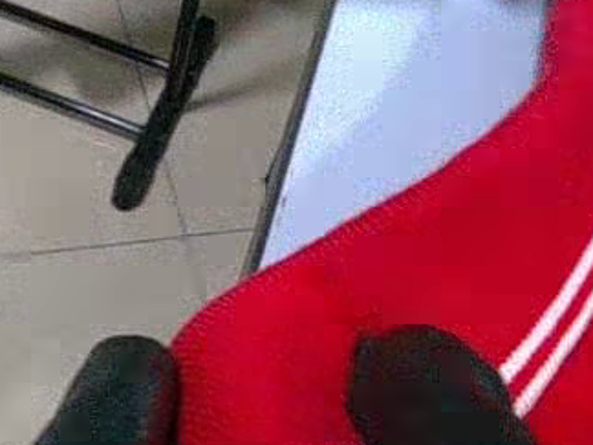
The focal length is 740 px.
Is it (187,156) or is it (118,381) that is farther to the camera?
(187,156)

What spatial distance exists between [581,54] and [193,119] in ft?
2.970

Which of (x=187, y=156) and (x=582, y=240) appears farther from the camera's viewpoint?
(x=187, y=156)

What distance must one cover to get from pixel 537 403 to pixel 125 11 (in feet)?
3.662

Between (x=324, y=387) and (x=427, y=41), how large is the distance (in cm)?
8.9

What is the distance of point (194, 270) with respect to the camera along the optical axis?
35.71 inches

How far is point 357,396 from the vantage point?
0.299 ft

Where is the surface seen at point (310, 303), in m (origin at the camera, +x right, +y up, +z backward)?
(0.002, -0.012, -0.108)

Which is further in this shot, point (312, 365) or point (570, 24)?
point (570, 24)

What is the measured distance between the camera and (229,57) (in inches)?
45.01

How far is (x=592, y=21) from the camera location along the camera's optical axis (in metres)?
0.178

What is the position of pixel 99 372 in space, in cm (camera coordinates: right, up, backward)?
(-2.2, -1.7, -8.0)

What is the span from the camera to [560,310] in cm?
12.1

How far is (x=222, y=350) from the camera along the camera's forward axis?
0.096m

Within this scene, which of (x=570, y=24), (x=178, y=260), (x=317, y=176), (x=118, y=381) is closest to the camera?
(x=118, y=381)

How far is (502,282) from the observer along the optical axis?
122mm

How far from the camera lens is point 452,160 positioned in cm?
14.0

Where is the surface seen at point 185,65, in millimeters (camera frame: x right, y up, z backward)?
(-147, 205, -973)

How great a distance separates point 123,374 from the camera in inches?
3.17

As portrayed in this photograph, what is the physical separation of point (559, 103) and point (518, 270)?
0.051 meters

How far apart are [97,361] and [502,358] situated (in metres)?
0.060

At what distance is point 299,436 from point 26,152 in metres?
0.916

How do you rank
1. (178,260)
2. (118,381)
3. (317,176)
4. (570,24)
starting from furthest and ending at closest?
(178,260), (570,24), (317,176), (118,381)
